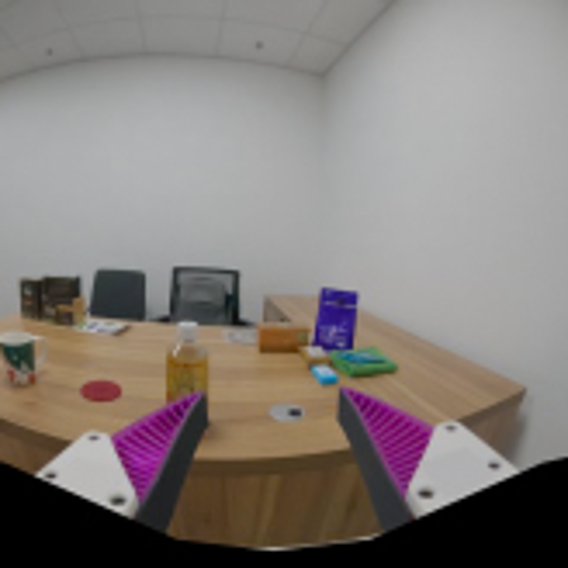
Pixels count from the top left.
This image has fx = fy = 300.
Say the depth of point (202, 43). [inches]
approx. 65.4 in

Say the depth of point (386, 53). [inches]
approx. 49.7 in

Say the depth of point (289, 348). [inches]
approx. 35.0 in

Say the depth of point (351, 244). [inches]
approx. 70.4 in

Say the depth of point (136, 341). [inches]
approx. 32.1 in

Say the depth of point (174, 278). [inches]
approx. 67.8 in

